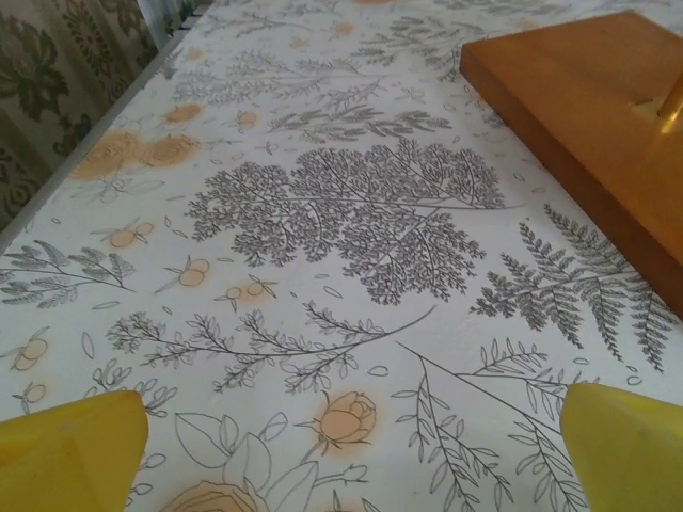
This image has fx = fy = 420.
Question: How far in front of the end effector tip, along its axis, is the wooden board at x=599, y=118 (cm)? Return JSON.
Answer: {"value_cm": 14.2}

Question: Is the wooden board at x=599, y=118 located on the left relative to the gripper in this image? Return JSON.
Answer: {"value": false}

